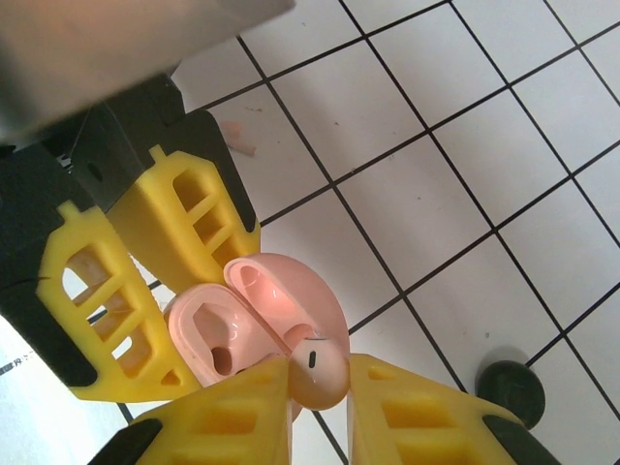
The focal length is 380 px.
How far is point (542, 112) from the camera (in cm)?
35.1
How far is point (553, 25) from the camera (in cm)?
37.6
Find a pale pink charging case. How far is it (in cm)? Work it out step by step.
Pixel: (220, 336)
Opposite edges: (170, 333), (335, 298)
Span in the image = √((335 - 170)² + (333 - 298)²) = 169 px
Real span ≈ 4.5 cm
Distance from the camera = focal length × real span / span in the image = 380 × 4.5 / 169 = 10.1 cm
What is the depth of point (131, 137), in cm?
8.6
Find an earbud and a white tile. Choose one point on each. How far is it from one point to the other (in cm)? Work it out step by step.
Earbud: pixel (317, 365), depth ≈ 8.6 cm
White tile: pixel (343, 101), depth ≈ 31.4 cm
Difference in the image plane ≈ 14.3 cm
Depth difference = 31.4 - 8.6 = 22.8 cm
Distance = √(difference in the image plane² + depth difference²) = √(14.3² + 22.8²) = 26.9 cm
